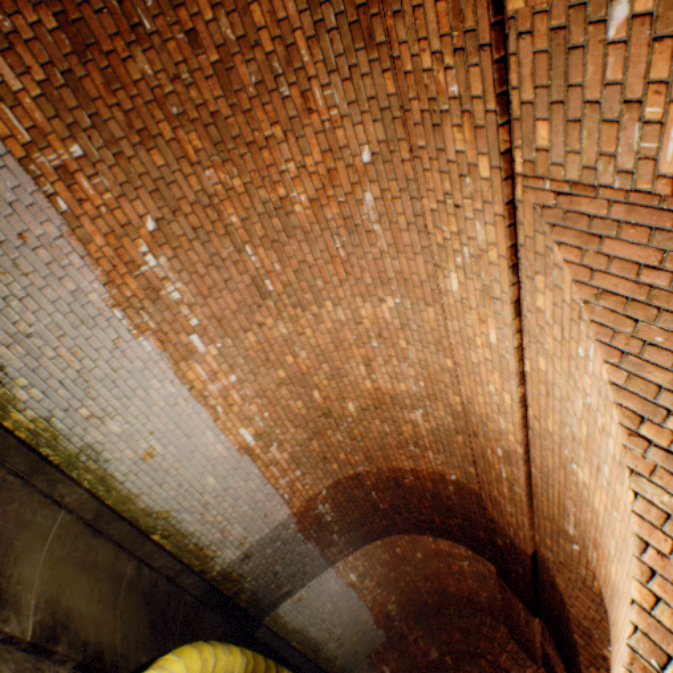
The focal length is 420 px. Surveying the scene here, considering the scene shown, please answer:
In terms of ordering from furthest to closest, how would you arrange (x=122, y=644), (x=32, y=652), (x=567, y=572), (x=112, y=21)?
(x=567, y=572)
(x=122, y=644)
(x=32, y=652)
(x=112, y=21)

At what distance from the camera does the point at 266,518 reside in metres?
6.70

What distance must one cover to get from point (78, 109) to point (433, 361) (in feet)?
13.4

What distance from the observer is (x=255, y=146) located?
152 inches

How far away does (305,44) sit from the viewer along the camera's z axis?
3.20m

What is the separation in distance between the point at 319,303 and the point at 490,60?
304 centimetres

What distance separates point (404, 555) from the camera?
9.02m

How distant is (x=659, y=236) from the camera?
2.06 m

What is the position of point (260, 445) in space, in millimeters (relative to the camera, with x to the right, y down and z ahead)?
(-1072, 1560, 5990)

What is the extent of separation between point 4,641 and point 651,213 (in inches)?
219

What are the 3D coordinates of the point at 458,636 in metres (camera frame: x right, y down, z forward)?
(3.12, 7.67, 10.55)

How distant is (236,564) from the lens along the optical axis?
22.4 feet

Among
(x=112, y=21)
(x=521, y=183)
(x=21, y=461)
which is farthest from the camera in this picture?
(x=21, y=461)

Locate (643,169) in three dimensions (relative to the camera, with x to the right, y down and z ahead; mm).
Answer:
(1428, -773, 1997)

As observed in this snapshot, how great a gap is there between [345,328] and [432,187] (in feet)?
7.39

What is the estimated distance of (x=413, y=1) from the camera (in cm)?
242

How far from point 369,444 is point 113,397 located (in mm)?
3677

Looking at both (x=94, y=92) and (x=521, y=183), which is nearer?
(x=521, y=183)

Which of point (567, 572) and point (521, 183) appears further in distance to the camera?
point (567, 572)

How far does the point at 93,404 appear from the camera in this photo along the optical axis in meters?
4.58

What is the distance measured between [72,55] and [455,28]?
2.90 meters

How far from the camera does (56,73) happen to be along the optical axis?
3.36m
